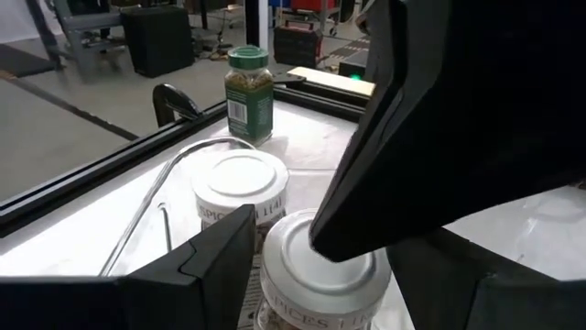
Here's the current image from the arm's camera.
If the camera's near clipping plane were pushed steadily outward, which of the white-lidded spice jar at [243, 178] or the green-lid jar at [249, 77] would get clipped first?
the white-lidded spice jar
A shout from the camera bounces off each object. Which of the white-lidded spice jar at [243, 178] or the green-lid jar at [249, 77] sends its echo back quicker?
the white-lidded spice jar
